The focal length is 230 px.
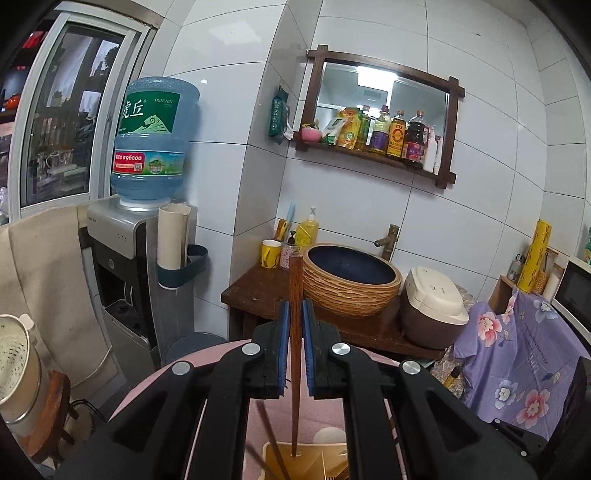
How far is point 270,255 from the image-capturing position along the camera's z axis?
950 mm

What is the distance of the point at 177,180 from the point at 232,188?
0.595 ft

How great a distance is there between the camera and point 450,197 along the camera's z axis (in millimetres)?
852

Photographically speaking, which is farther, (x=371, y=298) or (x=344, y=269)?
(x=344, y=269)

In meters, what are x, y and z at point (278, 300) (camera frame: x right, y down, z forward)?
(-0.058, 0.175, 0.746)

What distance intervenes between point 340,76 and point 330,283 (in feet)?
3.05

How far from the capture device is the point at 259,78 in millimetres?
553

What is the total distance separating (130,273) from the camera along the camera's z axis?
52.0 centimetres

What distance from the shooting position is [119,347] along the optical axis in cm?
67.8

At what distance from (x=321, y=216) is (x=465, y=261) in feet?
2.54

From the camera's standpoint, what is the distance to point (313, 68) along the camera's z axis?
31.84 inches

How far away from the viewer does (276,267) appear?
98.1 cm

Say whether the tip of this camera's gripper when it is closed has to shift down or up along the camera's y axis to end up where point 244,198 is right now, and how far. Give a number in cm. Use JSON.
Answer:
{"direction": "up", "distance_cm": 19.9}

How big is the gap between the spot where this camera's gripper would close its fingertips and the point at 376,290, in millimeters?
566

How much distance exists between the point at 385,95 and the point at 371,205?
1.746ft

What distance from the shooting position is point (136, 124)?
1.431ft

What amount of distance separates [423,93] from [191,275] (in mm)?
1218

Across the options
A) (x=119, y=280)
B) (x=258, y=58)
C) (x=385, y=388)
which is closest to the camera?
(x=385, y=388)

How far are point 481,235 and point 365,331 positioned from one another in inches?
31.40

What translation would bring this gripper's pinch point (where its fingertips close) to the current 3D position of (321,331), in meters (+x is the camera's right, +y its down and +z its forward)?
(0.011, 0.000, -0.041)

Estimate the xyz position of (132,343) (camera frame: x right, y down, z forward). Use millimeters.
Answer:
(-600, 350, 618)

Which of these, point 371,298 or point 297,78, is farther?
point 297,78

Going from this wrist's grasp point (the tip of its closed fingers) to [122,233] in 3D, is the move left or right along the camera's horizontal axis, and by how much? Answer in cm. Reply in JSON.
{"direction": "left", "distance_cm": 46.6}

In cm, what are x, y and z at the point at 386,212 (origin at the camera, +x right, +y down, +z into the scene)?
(40.5, -16.1, 95.4)

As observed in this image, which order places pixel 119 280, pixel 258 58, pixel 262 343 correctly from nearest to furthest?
pixel 262 343, pixel 258 58, pixel 119 280

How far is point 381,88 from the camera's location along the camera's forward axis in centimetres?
79.8

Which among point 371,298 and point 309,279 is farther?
point 309,279
